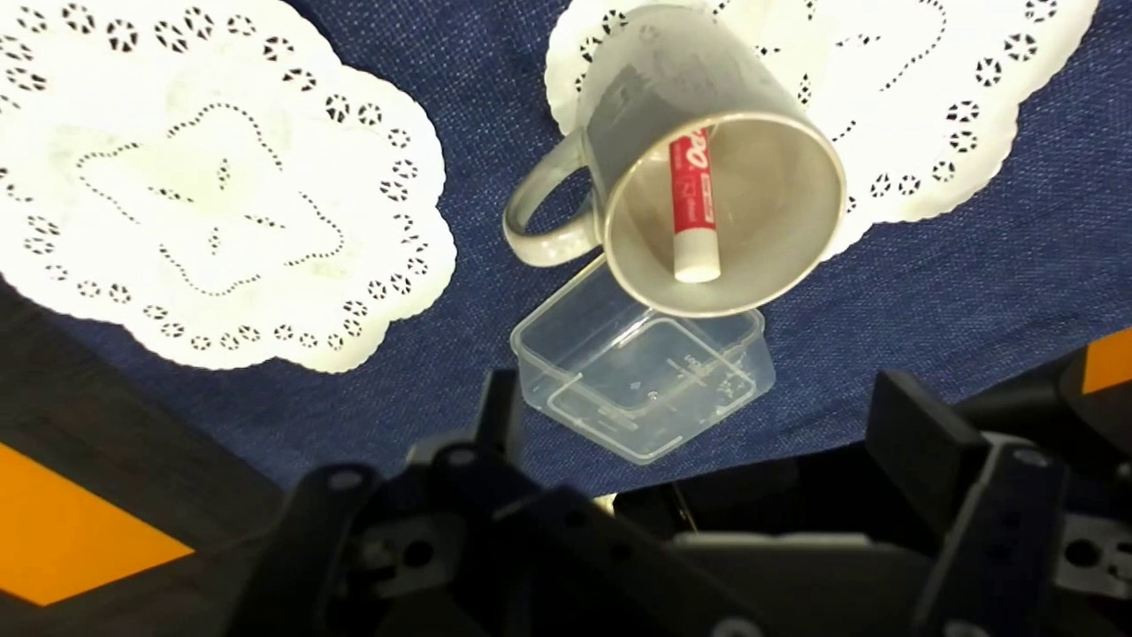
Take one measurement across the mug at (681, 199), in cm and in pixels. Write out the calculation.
True size: about 9.2 cm
Opposite edges: (627, 292), (762, 64)
Size in pixels = sqrt((762 - 627)^2 + (292 - 64)^2) = 265 px
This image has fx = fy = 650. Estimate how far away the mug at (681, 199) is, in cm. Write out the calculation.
Distance = focal length * true size / size in pixels = 650 * 9.2 / 265 = 22.6 cm
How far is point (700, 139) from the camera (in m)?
0.242
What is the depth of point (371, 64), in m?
0.298
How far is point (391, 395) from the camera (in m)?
0.449
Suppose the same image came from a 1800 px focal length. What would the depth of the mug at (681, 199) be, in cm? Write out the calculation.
Distance = focal length * true size / size in pixels = 1800 * 9.2 / 265 = 62.5 cm
